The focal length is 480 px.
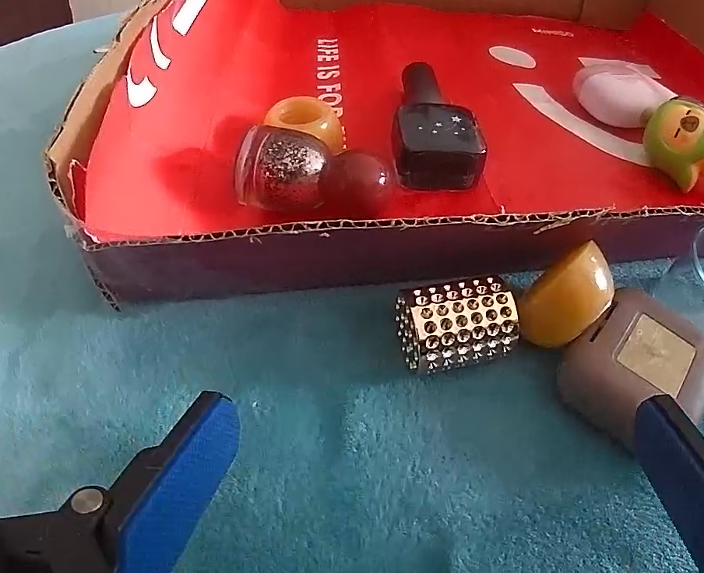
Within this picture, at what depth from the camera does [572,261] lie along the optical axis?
123 millimetres

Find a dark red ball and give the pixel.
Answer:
(356, 180)

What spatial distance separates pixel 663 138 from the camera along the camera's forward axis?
18.1cm

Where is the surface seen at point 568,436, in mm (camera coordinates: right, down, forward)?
(61, 45, 125)

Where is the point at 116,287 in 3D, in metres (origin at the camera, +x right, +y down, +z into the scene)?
(-0.077, 0.001, 0.143)

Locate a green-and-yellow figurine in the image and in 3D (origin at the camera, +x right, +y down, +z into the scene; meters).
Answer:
[688, 138], at (0.151, -0.067, 0.172)

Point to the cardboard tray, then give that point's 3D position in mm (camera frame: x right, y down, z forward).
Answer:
[359, 252], at (2, -9, 133)

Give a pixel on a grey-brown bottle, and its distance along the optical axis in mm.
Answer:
(639, 365), 119 mm

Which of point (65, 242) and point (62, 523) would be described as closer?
point (62, 523)

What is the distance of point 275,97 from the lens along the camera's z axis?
0.763 ft

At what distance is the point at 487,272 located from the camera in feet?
0.494

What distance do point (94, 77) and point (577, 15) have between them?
0.355 meters

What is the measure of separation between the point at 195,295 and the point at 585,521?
13.7 cm

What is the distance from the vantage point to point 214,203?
0.172 metres

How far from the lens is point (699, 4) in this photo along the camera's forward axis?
0.239 metres

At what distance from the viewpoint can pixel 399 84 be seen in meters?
0.237

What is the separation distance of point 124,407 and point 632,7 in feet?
1.435

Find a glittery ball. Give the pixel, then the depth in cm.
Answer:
(281, 168), 16.2 cm

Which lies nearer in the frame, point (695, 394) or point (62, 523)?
point (62, 523)

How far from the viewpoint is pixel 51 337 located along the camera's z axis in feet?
0.488

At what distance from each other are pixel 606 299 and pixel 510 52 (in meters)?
0.219

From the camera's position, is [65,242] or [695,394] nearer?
[695,394]

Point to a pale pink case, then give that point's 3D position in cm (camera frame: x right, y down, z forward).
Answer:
(607, 93), at (13.0, -10.1, 20.9)
